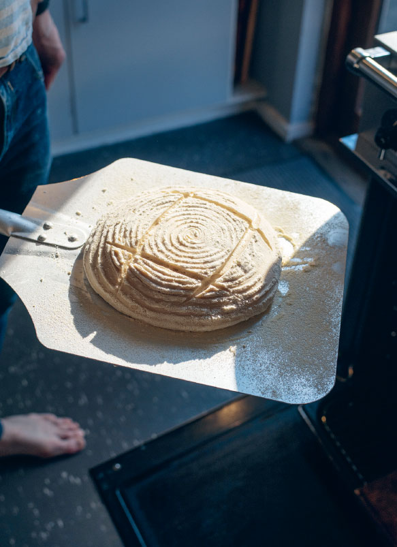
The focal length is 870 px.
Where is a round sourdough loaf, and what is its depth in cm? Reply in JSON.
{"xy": [184, 259], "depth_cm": 102.9}
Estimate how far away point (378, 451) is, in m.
1.229
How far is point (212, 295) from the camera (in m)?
1.011
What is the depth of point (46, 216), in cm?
110.8
